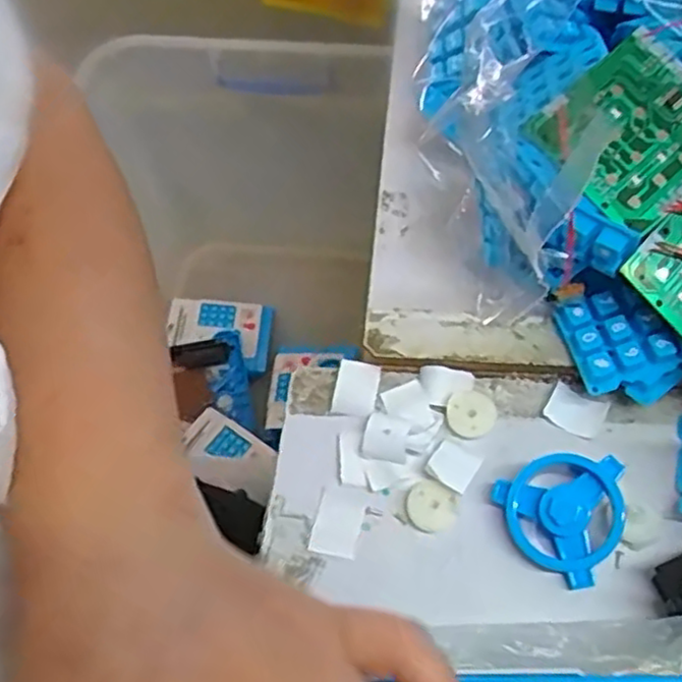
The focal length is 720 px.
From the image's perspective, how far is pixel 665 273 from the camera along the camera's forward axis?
0.307 m

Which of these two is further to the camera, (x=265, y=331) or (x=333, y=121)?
(x=333, y=121)

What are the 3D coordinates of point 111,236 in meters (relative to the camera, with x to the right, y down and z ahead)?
(-0.096, -0.044, 0.314)

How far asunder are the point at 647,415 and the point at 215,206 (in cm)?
113.9

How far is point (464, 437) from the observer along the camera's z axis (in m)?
0.331

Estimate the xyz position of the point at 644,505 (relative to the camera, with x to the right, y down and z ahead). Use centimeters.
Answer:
(13.4, 7.3, 30.7)

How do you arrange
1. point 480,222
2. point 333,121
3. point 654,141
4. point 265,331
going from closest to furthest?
point 654,141 → point 480,222 → point 265,331 → point 333,121

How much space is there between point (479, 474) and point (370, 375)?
0.241ft

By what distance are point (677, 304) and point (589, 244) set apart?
0.048 meters

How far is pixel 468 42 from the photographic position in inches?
15.55

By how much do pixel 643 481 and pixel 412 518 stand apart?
106mm

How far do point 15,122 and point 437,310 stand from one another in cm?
19.7

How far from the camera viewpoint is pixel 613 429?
33.2cm

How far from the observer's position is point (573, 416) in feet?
1.101

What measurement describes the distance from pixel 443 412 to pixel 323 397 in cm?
5.9

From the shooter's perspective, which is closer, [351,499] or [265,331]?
[351,499]

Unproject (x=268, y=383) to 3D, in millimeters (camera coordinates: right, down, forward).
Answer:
(-107, 64, 1100)

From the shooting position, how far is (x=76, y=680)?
18.4 centimetres

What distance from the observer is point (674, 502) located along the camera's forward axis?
307 millimetres

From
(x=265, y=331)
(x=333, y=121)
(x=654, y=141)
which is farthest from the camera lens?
(x=333, y=121)

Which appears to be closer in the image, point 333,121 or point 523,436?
point 523,436

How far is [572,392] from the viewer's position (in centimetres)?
34.3

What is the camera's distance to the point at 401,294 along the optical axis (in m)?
0.369
